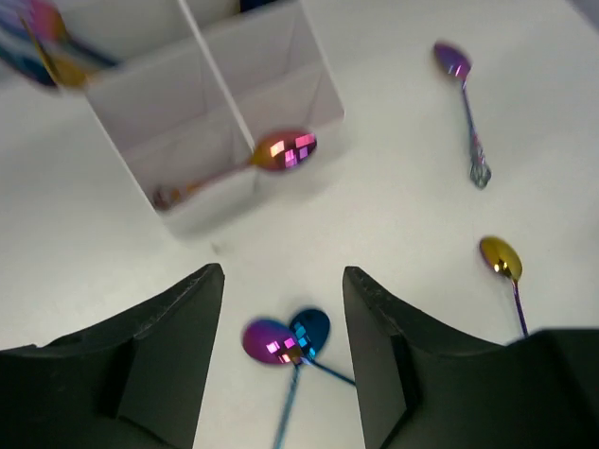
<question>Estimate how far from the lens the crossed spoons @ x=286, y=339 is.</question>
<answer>12.7 inches</answer>
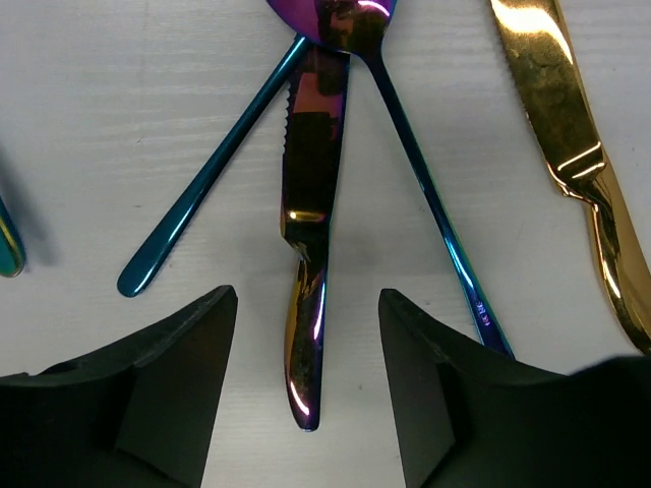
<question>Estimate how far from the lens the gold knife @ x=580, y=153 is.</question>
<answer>5.4 inches</answer>
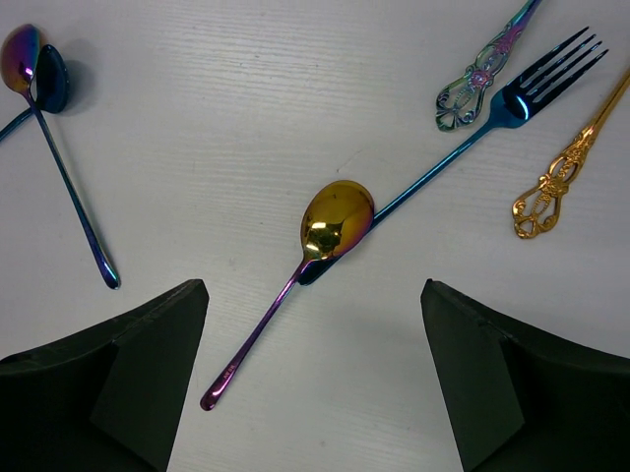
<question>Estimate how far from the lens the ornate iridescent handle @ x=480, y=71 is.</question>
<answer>8.5 inches</answer>
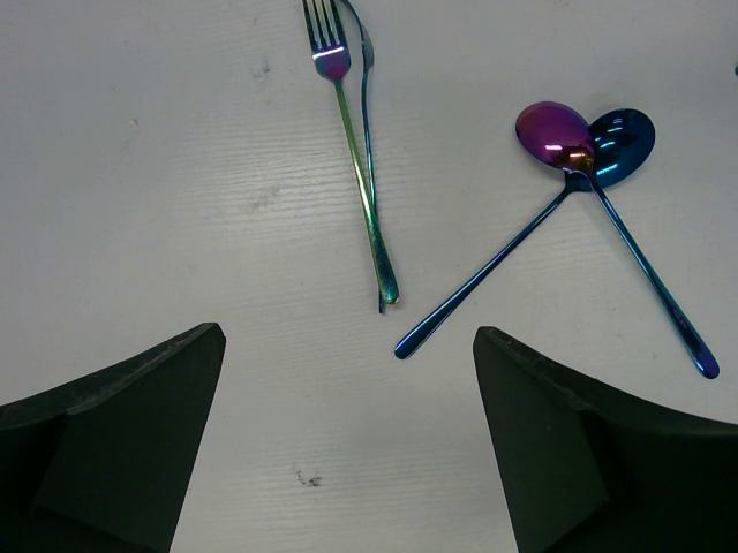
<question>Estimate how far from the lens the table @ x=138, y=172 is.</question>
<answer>11.9 inches</answer>
